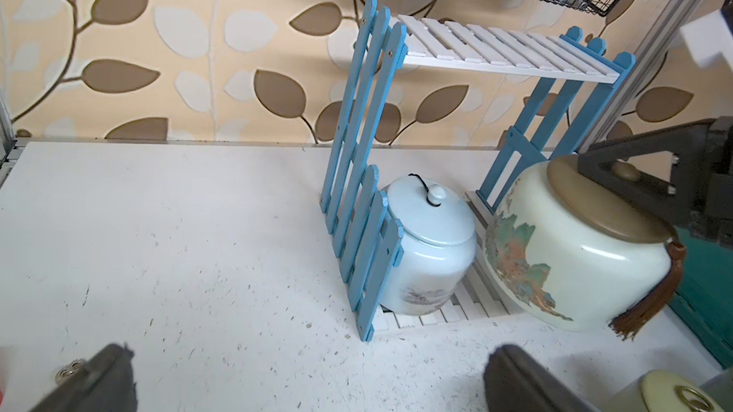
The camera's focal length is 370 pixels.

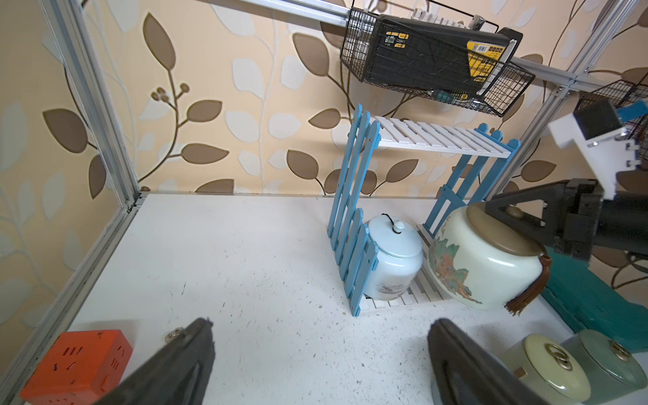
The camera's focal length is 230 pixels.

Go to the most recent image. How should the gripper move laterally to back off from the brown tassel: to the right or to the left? left
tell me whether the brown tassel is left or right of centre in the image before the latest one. right
